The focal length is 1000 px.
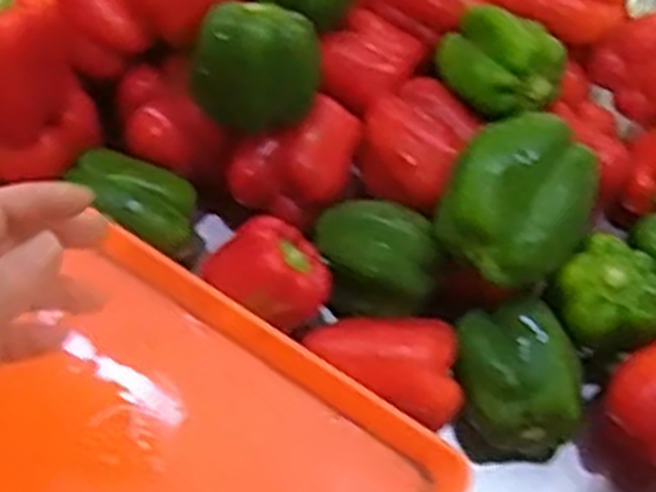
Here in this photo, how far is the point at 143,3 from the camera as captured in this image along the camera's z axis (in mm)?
667

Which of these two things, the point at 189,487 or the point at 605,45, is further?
the point at 605,45

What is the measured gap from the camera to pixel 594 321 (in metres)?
0.639

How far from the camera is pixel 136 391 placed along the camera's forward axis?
0.530 meters

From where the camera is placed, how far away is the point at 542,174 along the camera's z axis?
2.065 ft

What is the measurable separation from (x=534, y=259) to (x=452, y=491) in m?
0.171

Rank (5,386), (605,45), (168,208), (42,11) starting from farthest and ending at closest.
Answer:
(605,45), (168,208), (42,11), (5,386)

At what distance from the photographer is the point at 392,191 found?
2.317 feet

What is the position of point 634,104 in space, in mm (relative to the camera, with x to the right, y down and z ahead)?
(225, -104, 745)

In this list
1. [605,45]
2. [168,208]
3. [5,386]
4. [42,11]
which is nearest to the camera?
[5,386]

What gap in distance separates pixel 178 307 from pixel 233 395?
0.186ft

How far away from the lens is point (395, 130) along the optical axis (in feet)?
2.315

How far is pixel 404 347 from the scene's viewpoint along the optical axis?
2.002ft

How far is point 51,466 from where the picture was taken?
0.501 m

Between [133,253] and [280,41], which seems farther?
[280,41]

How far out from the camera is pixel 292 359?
547 millimetres

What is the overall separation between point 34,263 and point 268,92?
30.9 centimetres

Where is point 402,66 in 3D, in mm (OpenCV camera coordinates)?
(55, -132, 735)

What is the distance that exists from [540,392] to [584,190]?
0.130 metres

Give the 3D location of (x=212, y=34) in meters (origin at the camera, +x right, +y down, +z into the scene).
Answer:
(-0.074, -0.135, 0.631)

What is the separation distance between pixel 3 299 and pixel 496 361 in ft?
1.157

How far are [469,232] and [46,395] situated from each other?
27.9 centimetres

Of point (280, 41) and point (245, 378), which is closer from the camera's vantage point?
point (245, 378)
